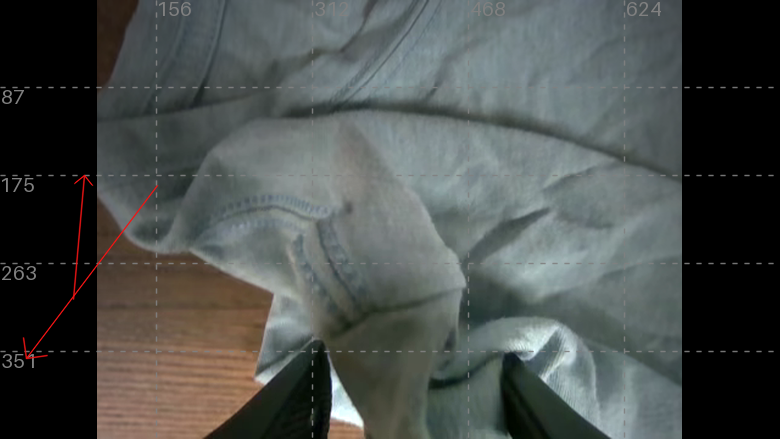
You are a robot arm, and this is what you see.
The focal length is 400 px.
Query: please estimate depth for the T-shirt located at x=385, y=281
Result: roughly 108 mm
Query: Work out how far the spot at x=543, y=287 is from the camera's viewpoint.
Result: roughly 127 mm
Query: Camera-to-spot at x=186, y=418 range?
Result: roughly 117 mm
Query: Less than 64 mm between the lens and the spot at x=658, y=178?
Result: no
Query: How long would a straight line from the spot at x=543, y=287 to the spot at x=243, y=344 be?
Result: roughly 95 mm
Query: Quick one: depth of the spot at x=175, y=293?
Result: roughly 117 mm
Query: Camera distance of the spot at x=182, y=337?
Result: roughly 117 mm
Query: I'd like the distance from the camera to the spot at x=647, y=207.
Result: roughly 129 mm
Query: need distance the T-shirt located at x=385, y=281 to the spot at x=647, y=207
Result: roughly 93 mm
